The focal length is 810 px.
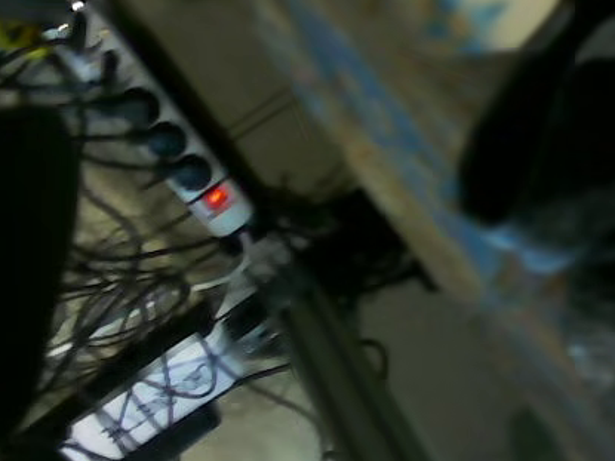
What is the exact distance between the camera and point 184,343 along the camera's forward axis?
0.843 m

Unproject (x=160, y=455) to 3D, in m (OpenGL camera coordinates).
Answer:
(-0.152, -0.238, -0.884)

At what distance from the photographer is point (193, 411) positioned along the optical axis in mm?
875

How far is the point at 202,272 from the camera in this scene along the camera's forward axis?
0.860m

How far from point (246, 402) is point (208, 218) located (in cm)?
27.4

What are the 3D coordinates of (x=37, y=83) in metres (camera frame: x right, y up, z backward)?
(-0.241, 0.134, -0.759)

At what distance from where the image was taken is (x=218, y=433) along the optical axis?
98.6 centimetres

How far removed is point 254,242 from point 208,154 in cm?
10.6

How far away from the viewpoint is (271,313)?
83.0 centimetres

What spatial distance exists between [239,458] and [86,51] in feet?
1.722

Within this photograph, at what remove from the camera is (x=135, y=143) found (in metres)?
0.780

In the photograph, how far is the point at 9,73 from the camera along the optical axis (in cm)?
75.0

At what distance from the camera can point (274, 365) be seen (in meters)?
0.905

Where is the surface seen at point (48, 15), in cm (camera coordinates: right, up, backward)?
(-22.6, 19.1, -73.7)

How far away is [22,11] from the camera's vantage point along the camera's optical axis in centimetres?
73.1
